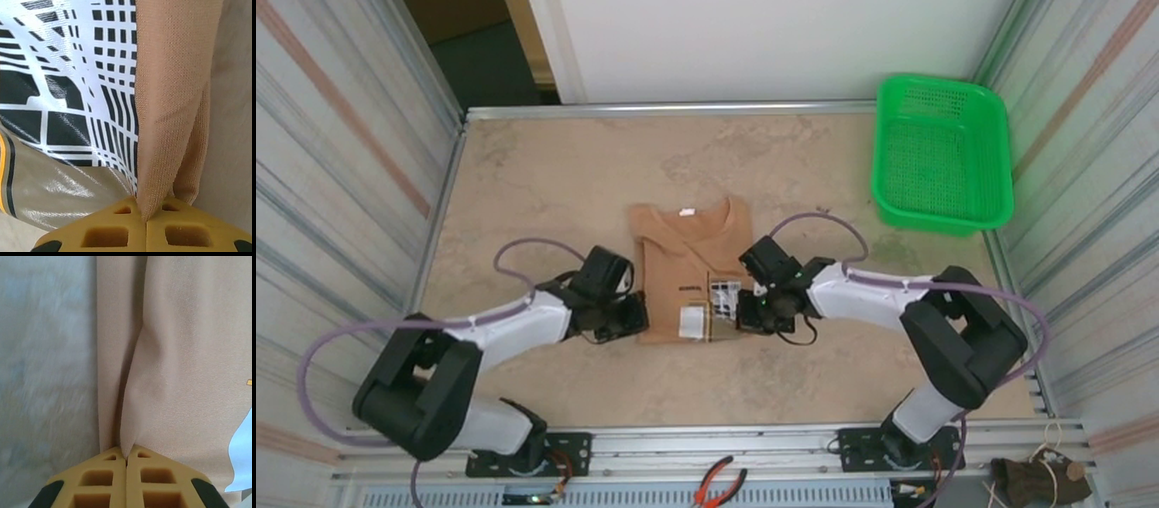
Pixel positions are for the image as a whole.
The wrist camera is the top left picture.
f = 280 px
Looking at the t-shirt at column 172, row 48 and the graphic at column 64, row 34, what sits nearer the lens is the t-shirt.
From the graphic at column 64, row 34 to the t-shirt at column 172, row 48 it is 1.8 in.
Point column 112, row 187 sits 4.3 in from the camera.
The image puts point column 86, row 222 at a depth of 3.0 in.
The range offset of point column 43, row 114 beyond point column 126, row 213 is 1.0 in.
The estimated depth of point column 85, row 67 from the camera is 3.7 in.
